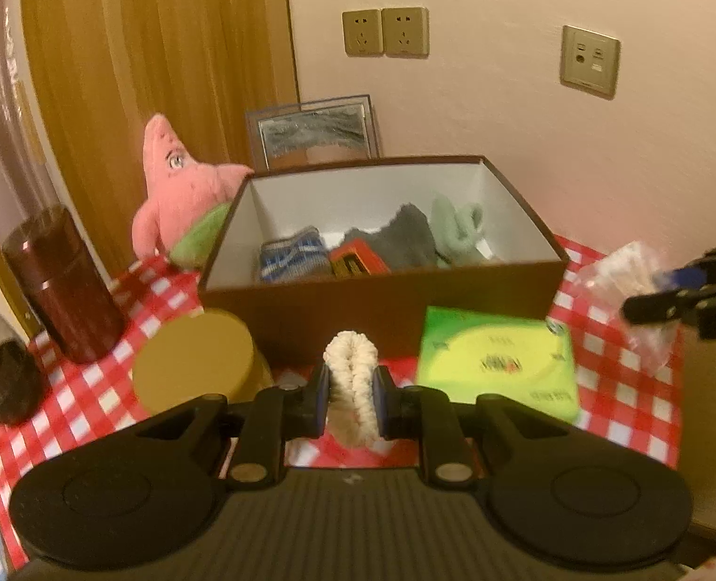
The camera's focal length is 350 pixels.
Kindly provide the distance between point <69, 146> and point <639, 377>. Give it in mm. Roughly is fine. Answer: 814 millimeters
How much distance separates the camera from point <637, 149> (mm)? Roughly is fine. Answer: 344 millimeters
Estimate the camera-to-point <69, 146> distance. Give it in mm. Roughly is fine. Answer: 349 millimeters
